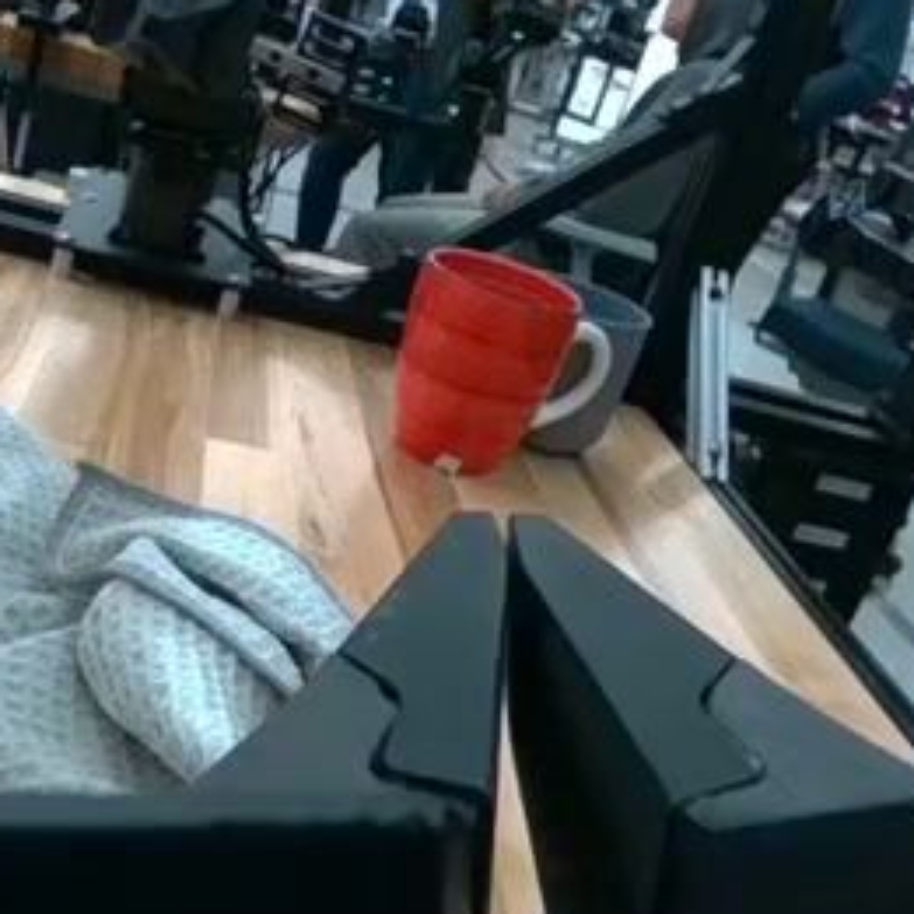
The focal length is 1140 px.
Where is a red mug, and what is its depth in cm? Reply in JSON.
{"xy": [495, 316], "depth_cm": 56.7}
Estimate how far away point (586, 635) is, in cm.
7.9
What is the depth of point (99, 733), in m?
0.318
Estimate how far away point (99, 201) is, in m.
0.755
